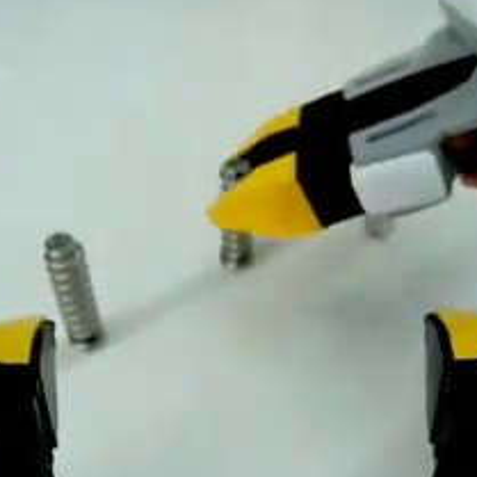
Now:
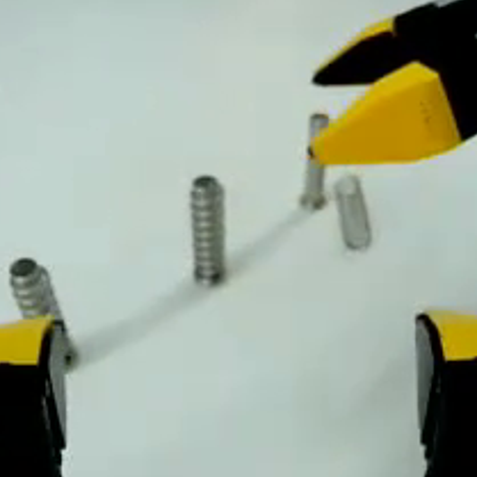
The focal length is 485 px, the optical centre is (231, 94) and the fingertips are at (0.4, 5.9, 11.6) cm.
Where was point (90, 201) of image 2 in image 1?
[113, 186]
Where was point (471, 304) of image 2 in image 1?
out of view
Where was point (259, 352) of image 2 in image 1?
[282, 336]
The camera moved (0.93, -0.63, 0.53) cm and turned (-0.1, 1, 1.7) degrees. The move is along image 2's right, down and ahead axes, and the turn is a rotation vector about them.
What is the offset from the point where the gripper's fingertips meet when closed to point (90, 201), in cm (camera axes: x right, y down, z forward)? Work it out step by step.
In image 1: (113, 186)
Lens distortion: too large to triangulate
Depth by eye ~ 28.5 cm
Right of the camera ~ -8.7 cm
Down from the camera ~ 6.6 cm
From the fingertips = (right, down, depth) - fingertips = (-8.7, 6.6, 28.5) - (0.4, 5.9, 11.6) = (-9.1, 0.7, 16.9) cm
If I closed now, would that point be between the fingertips? no
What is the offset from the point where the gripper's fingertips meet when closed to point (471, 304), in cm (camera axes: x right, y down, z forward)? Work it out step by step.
In image 1: out of view, so can't triangulate
Depth by eye ~ 20.0 cm
Right of the camera ~ 11.7 cm
Down from the camera ~ 10.3 cm
From the fingertips = (right, down, depth) - fingertips = (11.7, 10.3, 20.0) - (0.4, 5.9, 11.6) = (11.3, 4.4, 8.4) cm
If I closed now, would that point be between the fingertips? no
